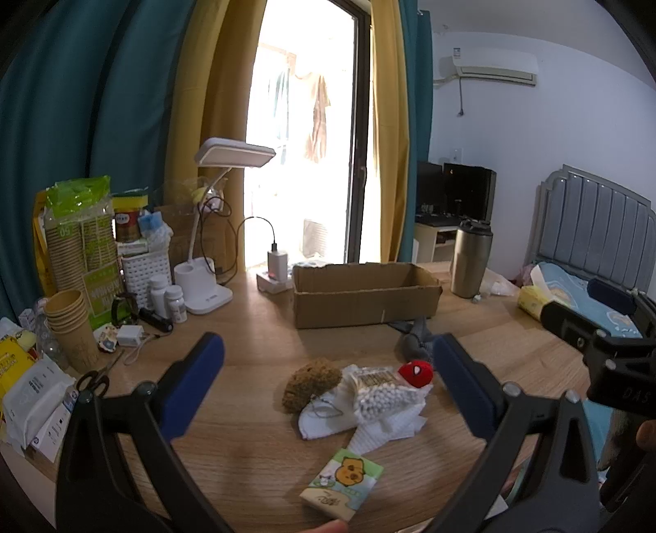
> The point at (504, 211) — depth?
1.75 metres
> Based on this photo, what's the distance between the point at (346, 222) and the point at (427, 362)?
1.26 metres
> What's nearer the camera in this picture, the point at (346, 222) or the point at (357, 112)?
the point at (357, 112)
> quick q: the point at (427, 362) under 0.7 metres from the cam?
yes
